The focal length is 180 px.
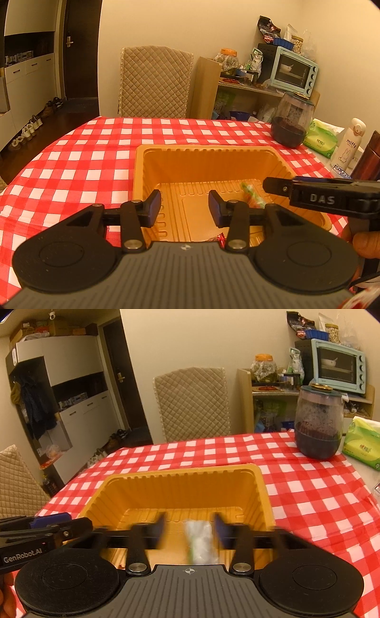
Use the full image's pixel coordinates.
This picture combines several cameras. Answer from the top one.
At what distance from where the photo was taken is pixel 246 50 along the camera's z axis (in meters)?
1.151

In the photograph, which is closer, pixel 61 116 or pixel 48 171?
pixel 48 171

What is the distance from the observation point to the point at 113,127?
1.482 ft

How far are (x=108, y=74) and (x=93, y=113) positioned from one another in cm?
133.2

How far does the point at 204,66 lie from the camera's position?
1.062m

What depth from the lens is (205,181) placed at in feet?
1.068

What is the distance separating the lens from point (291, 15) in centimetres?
98.0

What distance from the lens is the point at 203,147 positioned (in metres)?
0.307

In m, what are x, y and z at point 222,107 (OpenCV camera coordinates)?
(0.289, -0.329, 1.336)

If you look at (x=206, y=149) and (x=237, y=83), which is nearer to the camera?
(x=206, y=149)

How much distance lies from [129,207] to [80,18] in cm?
315.5

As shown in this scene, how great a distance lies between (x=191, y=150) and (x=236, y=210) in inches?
8.36

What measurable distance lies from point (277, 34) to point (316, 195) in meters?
1.483

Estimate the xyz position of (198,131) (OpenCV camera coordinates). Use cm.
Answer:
(3.5, -5.1, 48.8)

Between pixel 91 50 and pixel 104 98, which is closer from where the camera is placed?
pixel 104 98

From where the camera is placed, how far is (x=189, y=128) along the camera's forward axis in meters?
0.500

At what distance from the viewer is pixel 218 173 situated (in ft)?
1.068
